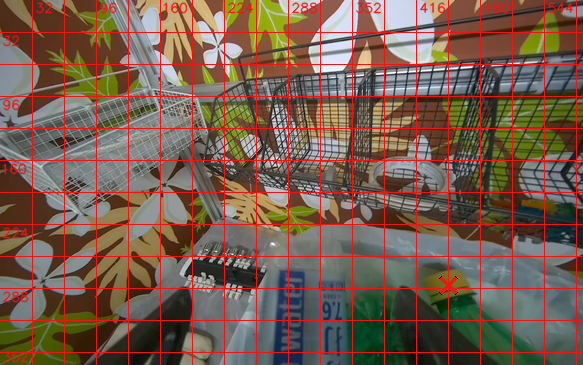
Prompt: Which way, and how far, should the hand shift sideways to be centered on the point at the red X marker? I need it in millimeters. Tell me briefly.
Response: 120 millimeters right, approximately.

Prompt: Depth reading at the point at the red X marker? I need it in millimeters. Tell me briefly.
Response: It's roughly 154 millimeters from the lens.

